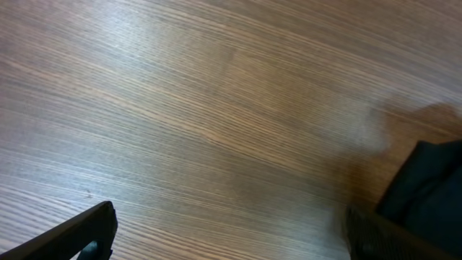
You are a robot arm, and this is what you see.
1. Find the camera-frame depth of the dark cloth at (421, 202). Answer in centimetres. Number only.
25.7
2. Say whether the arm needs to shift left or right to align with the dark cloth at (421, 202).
right
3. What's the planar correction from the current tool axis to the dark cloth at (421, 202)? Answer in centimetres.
right 21.0 and down 11.2
